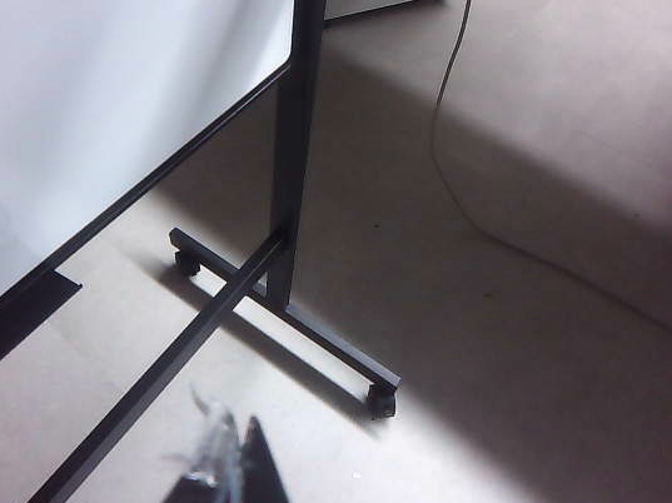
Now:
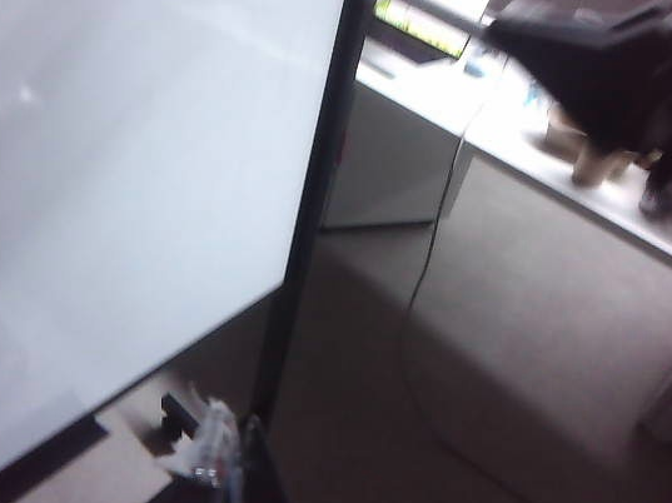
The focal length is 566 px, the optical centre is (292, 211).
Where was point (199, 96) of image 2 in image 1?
out of view
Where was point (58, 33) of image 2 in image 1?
out of view
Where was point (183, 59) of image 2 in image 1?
out of view
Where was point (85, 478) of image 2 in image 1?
[105, 325]
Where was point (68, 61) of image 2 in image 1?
out of view
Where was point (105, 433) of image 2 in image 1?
[77, 284]
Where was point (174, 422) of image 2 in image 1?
[188, 255]
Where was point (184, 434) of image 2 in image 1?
[203, 267]
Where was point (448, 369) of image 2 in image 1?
[482, 157]
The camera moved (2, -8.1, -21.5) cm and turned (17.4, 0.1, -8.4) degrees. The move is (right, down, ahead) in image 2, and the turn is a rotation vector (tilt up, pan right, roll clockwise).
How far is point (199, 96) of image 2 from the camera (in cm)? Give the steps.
Same point in image 1: out of view, so can't triangulate
Depth by eye ≈ 49.6 cm
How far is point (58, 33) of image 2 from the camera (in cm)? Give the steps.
Same point in image 1: out of view, so can't triangulate
Depth by eye ≈ 36.9 cm
